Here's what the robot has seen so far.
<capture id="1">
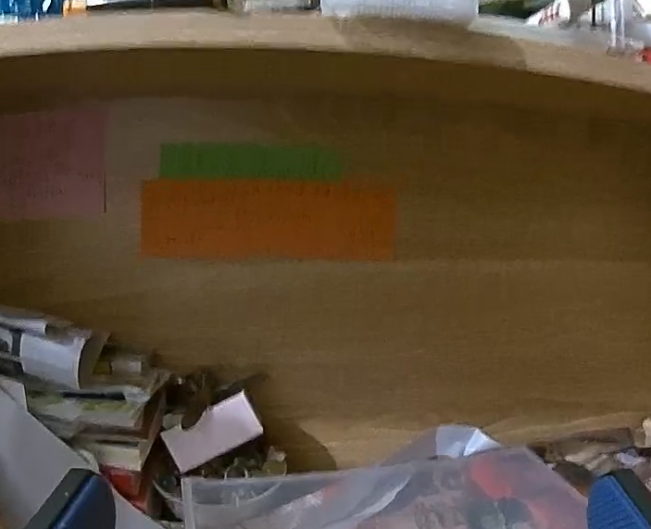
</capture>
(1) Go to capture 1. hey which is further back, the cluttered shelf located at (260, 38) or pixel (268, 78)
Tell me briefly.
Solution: Pixel (268, 78), I'd say.
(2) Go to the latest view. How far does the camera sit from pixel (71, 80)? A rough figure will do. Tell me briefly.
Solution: I'd say 318 millimetres.
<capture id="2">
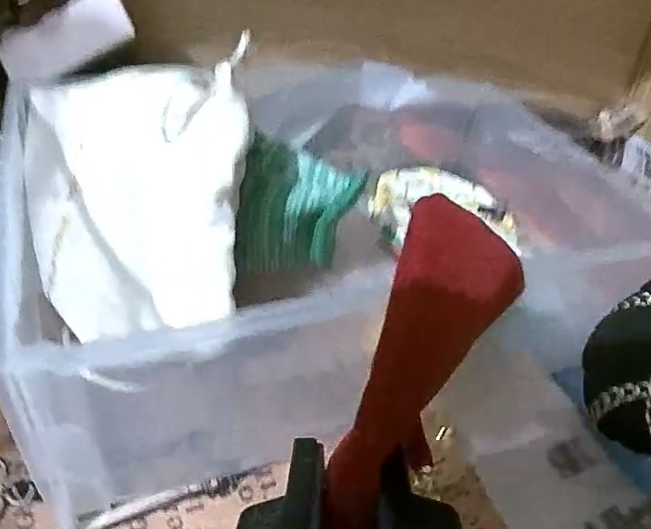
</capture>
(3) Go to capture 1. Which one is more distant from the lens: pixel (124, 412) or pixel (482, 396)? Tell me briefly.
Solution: That would be pixel (482, 396).
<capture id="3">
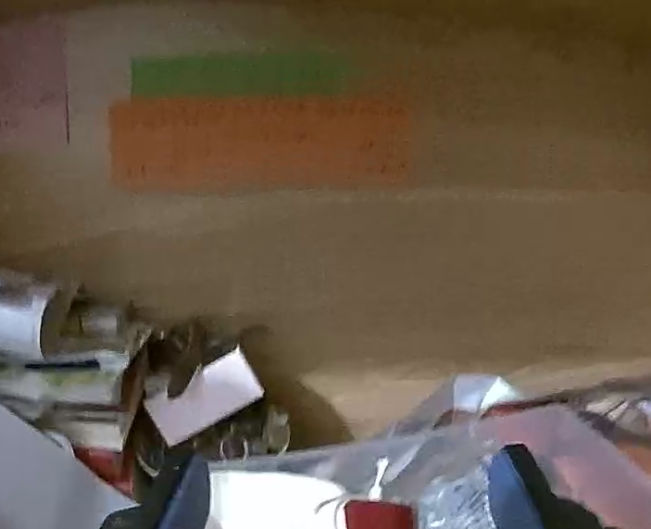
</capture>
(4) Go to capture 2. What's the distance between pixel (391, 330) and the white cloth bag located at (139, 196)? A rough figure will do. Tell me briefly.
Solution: They're about 119 millimetres apart.
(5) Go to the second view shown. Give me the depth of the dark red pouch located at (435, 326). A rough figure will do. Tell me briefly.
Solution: Around 96 millimetres.
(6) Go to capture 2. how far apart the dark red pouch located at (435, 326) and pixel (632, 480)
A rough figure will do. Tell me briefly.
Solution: 158 millimetres or so.
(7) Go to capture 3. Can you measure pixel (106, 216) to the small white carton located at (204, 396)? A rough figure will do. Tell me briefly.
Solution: Just about 141 millimetres.
